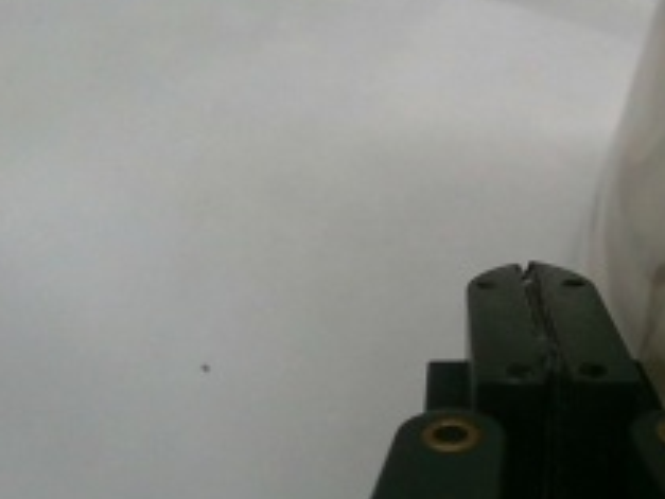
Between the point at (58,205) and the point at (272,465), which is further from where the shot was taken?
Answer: point at (58,205)
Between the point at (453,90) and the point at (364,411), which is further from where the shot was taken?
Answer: point at (453,90)
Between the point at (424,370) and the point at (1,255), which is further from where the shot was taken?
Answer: point at (1,255)
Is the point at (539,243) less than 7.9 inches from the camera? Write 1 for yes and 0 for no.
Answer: 1
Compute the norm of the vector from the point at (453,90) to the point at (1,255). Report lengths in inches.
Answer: 4.3
